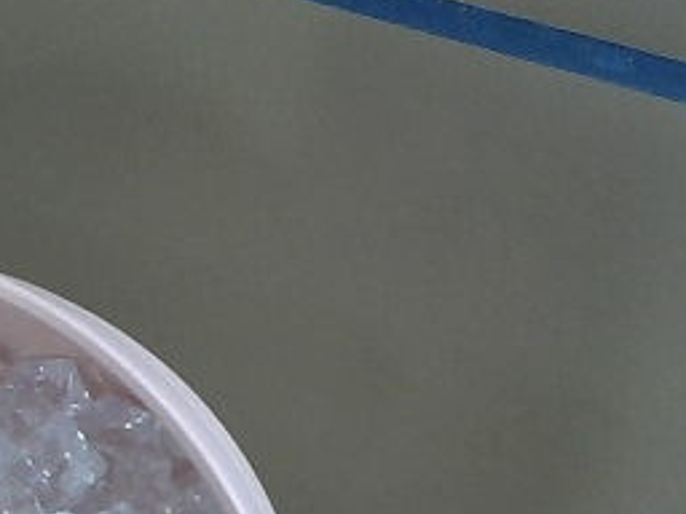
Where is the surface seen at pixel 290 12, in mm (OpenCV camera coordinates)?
(-14, -65, 326)

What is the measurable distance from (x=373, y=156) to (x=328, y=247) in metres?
0.027

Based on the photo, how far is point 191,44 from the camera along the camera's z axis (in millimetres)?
331

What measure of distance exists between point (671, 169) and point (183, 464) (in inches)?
5.55

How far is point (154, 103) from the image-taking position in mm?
334

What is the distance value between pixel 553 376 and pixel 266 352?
0.075m

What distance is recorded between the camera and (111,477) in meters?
0.306

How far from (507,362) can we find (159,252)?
9.7cm

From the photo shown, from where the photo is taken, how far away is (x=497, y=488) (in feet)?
1.055

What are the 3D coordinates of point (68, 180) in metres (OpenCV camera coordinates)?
(-0.075, -0.021, 0.340)

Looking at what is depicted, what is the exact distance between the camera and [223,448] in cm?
25.8

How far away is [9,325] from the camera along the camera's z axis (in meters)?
0.310

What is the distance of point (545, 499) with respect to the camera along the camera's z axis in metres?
0.319

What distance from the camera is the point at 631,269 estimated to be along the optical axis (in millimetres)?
312

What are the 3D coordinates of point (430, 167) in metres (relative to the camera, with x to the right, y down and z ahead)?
(0.023, -0.023, 0.321)

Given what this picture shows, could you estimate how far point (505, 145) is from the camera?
0.317 metres

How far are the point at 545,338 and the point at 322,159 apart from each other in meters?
0.074
